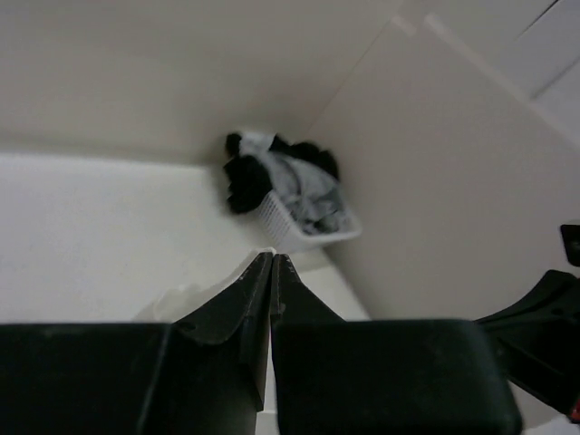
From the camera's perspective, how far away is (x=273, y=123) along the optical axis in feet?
3.042

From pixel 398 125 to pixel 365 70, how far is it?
172 mm

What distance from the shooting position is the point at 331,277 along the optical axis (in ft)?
2.905

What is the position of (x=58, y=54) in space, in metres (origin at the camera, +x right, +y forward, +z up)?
(-0.349, 0.542, 0.260)

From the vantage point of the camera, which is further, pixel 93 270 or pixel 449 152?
pixel 449 152

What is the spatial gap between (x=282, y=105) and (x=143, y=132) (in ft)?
1.126

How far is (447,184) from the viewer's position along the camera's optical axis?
30.17 inches

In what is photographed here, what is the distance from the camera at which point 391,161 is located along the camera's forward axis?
33.71 inches

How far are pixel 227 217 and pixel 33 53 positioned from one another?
45.2cm

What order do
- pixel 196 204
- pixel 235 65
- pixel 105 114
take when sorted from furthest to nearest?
pixel 196 204
pixel 235 65
pixel 105 114

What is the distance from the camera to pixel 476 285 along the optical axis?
0.735m

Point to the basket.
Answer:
(282, 224)

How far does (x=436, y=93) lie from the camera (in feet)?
2.530

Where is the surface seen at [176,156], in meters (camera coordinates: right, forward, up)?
(-0.255, 0.839, 0.158)

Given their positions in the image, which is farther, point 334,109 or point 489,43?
point 489,43

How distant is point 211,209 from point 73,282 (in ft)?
1.109

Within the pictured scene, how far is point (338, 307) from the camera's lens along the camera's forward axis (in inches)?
32.51

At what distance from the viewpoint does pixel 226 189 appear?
2.885 feet
